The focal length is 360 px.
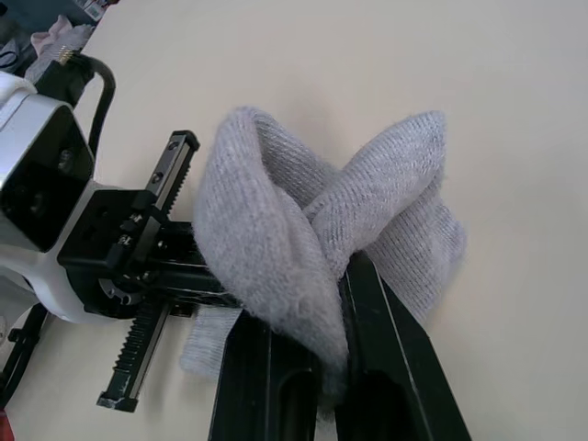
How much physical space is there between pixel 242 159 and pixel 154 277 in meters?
0.097

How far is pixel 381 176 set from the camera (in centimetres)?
8.1

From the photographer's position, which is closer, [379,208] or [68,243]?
[379,208]

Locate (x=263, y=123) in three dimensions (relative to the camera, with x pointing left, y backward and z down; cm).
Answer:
(0.7, -8.5, -2.2)

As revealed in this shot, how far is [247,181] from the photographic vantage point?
0.063m

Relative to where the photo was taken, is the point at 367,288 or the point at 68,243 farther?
the point at 68,243

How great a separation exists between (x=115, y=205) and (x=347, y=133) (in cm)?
11.1

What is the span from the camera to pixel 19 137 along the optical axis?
10.7 cm

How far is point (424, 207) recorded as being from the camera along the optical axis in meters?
0.100

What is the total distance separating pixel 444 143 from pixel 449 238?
0.033 m

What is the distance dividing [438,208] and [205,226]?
7.3cm

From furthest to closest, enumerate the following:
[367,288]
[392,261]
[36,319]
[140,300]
[36,319] > [140,300] > [392,261] > [367,288]

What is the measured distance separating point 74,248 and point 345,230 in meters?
0.113

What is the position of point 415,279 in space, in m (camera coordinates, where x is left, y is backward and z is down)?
(-0.035, -0.104, 0.018)

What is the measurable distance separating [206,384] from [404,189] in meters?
0.134

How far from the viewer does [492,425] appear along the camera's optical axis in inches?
3.93

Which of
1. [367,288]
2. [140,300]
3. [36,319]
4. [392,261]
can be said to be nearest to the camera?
[367,288]

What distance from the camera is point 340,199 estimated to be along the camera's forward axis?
0.078 m

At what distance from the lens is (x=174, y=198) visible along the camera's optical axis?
17.1cm

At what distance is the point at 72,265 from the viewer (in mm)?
135

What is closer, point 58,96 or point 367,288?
point 367,288

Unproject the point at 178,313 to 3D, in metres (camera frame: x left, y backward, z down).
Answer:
(0.053, -0.167, 0.045)

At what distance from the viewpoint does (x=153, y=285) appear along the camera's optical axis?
0.471 feet
